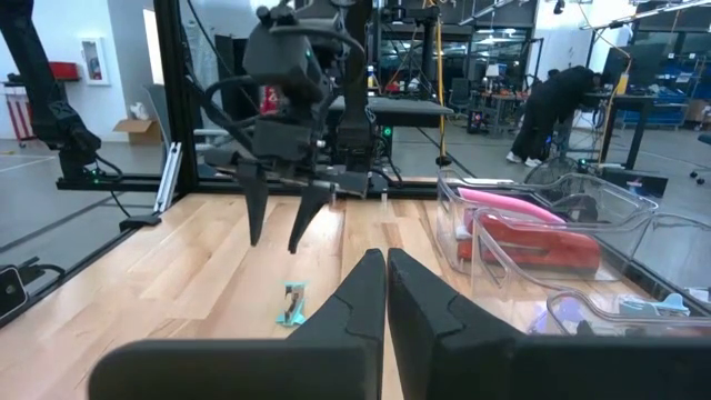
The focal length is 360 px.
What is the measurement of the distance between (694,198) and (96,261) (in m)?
4.776

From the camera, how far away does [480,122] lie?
526.0 centimetres

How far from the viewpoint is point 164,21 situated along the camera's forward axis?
0.656m

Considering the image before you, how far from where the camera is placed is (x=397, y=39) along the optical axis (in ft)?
5.170

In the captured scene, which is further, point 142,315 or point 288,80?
point 142,315

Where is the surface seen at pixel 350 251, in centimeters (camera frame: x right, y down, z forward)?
(-0.4, 7.2, 53.3)

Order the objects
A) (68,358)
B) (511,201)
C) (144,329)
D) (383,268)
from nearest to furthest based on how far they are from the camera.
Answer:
(383,268) → (68,358) → (144,329) → (511,201)

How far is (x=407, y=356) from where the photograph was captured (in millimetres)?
80

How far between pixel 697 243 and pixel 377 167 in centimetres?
53.9

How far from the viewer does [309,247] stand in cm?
54.5

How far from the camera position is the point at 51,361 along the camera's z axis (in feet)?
1.044

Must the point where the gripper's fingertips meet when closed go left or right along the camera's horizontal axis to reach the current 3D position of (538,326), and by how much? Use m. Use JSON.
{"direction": "right", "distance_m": 0.185}

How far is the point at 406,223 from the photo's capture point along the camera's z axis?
0.640 meters

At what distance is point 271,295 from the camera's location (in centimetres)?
42.5

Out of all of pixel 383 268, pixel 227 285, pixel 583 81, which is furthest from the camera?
pixel 583 81

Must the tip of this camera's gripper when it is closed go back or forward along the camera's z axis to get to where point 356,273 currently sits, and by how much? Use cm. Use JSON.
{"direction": "back", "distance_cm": 2.5}

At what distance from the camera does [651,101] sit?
3.473 m

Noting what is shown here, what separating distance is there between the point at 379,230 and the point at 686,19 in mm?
5897

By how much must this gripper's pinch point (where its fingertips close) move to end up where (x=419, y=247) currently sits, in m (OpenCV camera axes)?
(0.091, 0.050, 0.445)

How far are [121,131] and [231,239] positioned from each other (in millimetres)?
5655

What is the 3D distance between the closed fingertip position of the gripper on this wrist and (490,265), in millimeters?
318

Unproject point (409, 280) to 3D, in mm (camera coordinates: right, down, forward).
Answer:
(13, 18, 82)

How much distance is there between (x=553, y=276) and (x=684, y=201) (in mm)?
4107

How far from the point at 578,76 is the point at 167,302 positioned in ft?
13.916

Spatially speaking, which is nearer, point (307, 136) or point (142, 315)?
point (307, 136)

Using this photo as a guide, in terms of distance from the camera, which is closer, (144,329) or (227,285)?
(144,329)

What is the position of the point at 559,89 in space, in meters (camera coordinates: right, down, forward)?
(2.096, -1.151, 3.644)
